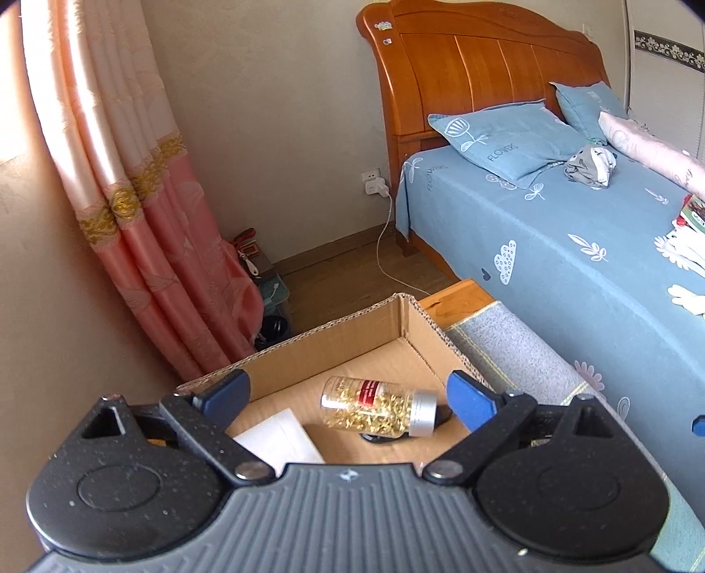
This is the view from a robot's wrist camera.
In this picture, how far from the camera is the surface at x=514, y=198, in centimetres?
79.3 centimetres
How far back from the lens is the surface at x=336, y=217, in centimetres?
135.9 centimetres
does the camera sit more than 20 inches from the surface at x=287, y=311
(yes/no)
yes
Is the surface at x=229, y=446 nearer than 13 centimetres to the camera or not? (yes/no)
yes
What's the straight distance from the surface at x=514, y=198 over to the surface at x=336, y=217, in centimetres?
76.3 centimetres
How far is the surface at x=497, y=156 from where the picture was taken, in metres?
0.898 metres
